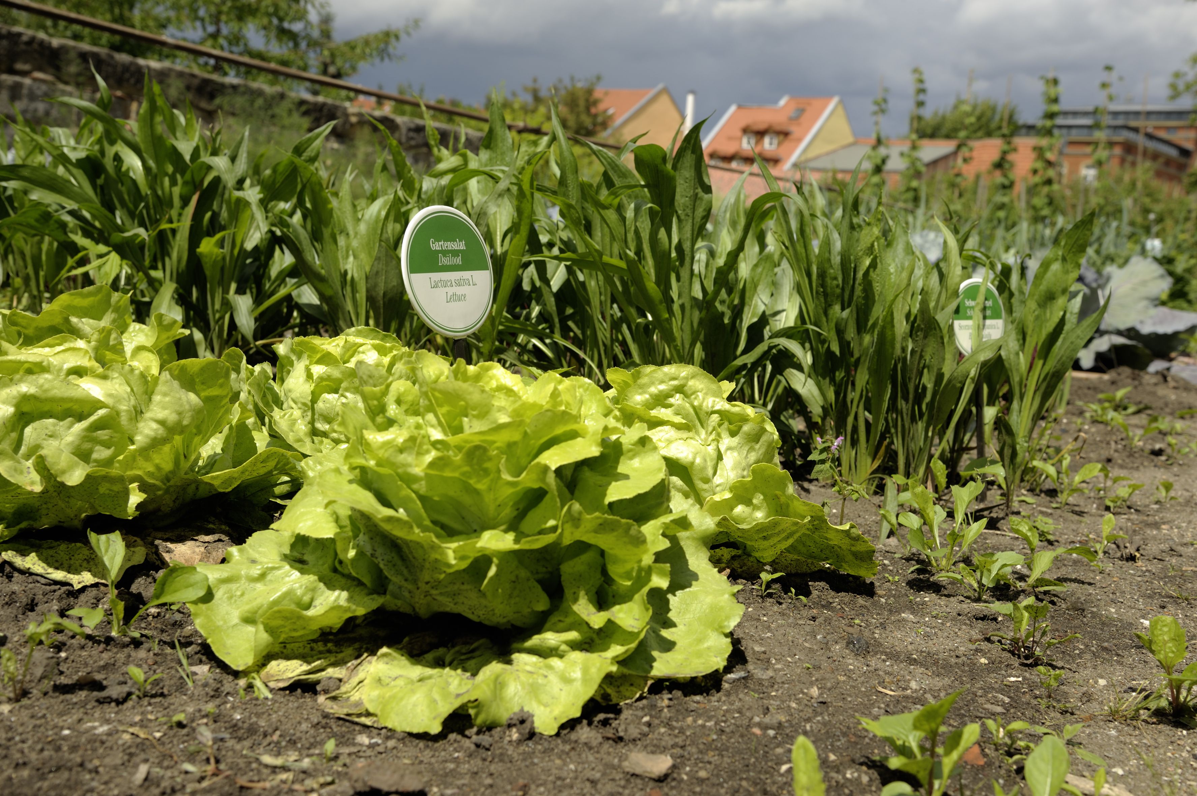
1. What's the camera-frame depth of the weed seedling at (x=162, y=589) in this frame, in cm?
Somewhere near 65.1 centimetres.
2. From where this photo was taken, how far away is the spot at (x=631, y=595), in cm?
It's 65.2 centimetres away.
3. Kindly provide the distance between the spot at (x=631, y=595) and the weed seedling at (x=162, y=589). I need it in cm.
I get 29.3 centimetres.
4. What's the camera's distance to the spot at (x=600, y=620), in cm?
Estimated at 63.5 centimetres.
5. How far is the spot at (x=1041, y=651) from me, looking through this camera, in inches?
Approximately 30.1 inches.
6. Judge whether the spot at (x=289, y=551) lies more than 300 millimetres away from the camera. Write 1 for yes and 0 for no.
1
